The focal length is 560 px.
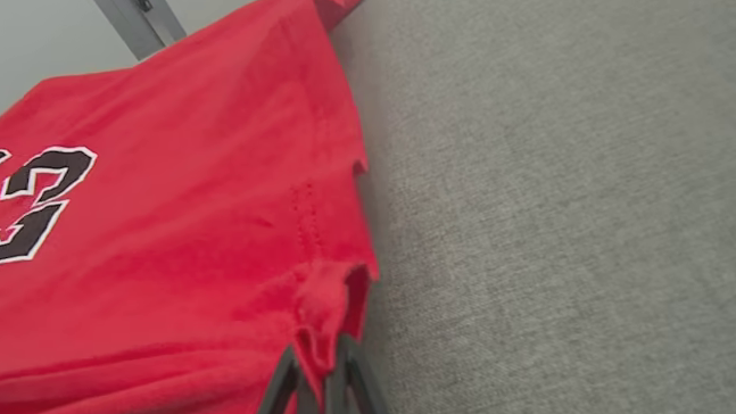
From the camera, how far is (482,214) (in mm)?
178

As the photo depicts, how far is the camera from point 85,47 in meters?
0.703

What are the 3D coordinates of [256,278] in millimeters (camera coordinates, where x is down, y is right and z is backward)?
(21, -34, -167)

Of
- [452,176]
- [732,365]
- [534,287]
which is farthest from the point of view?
[452,176]

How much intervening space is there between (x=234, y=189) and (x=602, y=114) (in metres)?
0.123

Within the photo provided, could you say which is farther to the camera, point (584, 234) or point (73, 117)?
point (73, 117)

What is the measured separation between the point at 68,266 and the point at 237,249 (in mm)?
69

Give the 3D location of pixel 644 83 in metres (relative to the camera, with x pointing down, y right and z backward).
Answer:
(-0.038, 0.087, -0.196)

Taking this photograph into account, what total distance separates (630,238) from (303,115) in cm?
12.0

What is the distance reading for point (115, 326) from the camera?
0.161 m

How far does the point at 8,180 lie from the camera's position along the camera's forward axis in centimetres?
27.5

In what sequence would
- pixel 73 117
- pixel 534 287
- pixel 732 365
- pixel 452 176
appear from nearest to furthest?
pixel 732 365 < pixel 534 287 < pixel 452 176 < pixel 73 117

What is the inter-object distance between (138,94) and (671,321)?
0.262m

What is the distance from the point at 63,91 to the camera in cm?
33.2

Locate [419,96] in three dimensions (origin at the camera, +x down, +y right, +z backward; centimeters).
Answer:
(-4.2, 1.9, -23.1)

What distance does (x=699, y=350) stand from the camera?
0.431 feet

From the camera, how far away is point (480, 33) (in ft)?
0.820

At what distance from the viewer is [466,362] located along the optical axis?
0.146 metres

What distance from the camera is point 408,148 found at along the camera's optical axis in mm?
210

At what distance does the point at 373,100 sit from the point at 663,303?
0.450 ft

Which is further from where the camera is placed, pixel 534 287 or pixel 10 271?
pixel 10 271

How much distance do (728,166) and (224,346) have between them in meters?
0.144

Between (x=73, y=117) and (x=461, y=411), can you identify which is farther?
(x=73, y=117)
